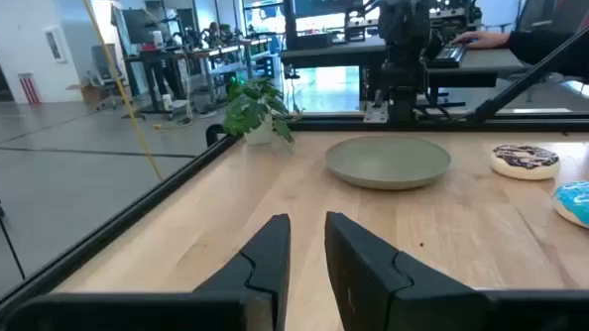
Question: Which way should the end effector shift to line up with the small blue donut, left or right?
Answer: Relative to the end effector, the small blue donut falls on the right.

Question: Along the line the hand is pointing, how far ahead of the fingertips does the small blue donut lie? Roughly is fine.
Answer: Counting only the direction the gripper points, the small blue donut is ahead of the jaw tips by 23 cm.

